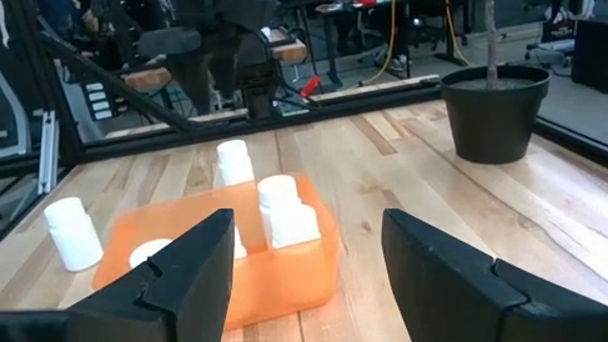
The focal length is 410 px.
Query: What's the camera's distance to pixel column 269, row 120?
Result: Around 75.1 centimeters
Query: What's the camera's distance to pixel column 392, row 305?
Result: Around 32.7 centimeters
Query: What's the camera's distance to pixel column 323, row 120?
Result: Around 76.2 centimeters
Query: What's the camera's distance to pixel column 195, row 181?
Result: Around 59.4 centimeters
